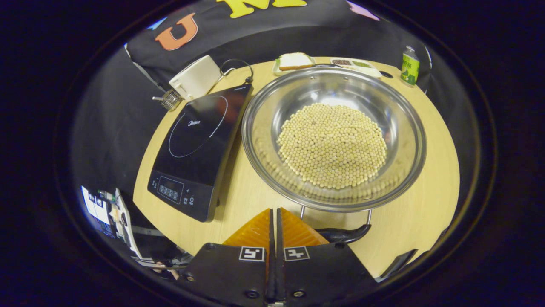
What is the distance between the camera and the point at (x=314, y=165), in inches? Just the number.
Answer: 8.5
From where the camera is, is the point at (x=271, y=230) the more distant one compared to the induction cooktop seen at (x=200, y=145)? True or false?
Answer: False.
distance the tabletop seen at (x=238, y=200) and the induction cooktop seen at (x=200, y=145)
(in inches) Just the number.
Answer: 5.9
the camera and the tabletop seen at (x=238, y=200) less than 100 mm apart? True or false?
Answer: False.
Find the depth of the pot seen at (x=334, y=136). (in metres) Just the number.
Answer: 0.224
